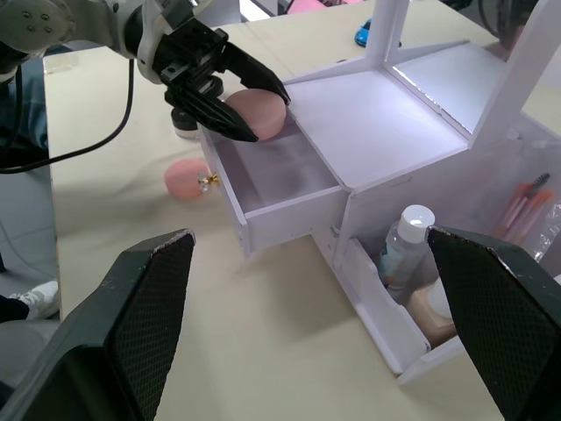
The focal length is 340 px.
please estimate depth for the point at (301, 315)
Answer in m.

0.319m from the camera.

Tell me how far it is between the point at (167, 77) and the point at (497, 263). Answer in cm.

~26.0cm

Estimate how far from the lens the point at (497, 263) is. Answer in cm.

Its depth is about 7.1cm.

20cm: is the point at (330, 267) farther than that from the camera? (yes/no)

yes

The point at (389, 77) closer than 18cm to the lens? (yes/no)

no

